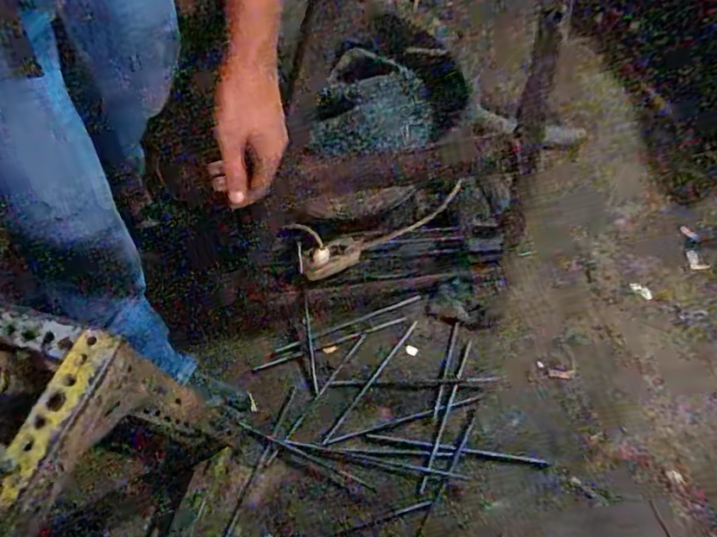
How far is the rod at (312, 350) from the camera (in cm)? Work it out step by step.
Edges: (305, 294), (316, 395)
Real size ≈ 19.6 cm
Size in the image = sqrt((316 - 305)^2 + (395 - 294)^2) = 102 px
Focal length ≈ 540 px
Distance = focal length * real size / size in the image = 540 * 19.6 / 102 = 103.8 cm
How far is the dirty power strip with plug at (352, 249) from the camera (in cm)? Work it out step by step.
Edges: (282, 228), (464, 180)
Real size ≈ 38.8 cm
Size in the image = sqrt((464 - 282)^2 + (228 - 180)^2) = 188 px
Distance = focal length * real size / size in the image = 540 * 38.8 / 188 = 111.4 cm
